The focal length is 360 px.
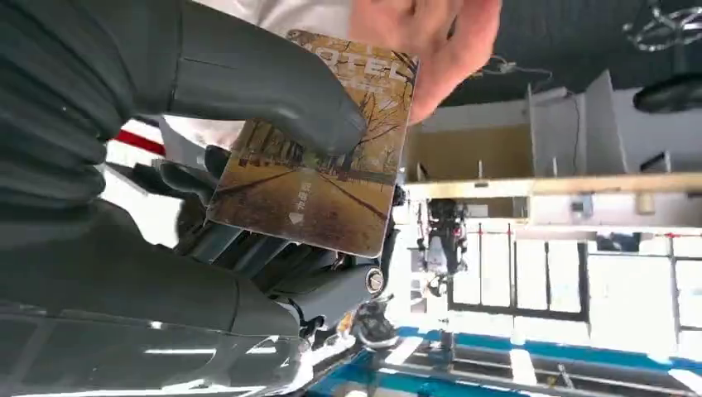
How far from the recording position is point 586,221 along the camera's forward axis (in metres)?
2.485

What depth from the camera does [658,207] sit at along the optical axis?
2368 mm

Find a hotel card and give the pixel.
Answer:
(319,174)

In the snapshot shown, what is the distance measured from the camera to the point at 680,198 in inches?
91.72

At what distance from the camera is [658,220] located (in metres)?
2.351

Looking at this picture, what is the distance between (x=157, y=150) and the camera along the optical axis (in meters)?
1.429

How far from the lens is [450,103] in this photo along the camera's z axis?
2979mm
